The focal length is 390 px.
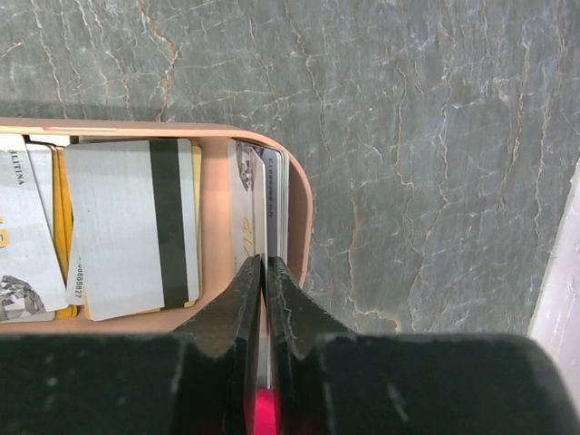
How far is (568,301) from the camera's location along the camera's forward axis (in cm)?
33.5

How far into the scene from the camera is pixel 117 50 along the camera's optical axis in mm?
171

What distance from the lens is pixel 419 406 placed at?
1.20 inches

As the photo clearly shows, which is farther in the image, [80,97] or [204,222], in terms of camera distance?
[204,222]

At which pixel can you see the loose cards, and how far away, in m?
(58, 227), 0.171 m

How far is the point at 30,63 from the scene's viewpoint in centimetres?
16.1

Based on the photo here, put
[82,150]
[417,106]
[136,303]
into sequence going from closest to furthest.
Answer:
1. [82,150]
2. [136,303]
3. [417,106]

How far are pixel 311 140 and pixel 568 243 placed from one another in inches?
9.59

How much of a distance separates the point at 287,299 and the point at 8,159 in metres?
0.14

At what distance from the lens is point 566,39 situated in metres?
0.26

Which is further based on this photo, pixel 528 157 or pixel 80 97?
pixel 528 157

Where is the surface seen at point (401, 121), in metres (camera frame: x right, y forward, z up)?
(0.065, 0.235, 0.056)

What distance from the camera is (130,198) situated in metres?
0.18

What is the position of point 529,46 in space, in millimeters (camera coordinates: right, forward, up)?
(148, 251, 106)

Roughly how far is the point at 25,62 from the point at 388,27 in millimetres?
178

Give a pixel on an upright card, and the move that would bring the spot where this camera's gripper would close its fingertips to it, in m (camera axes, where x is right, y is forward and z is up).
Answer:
(263, 194), offset (-0.001, 0.009, 0.027)

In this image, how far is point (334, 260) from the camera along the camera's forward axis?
0.25 meters

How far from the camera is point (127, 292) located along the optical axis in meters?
0.19

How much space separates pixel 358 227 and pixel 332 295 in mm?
48
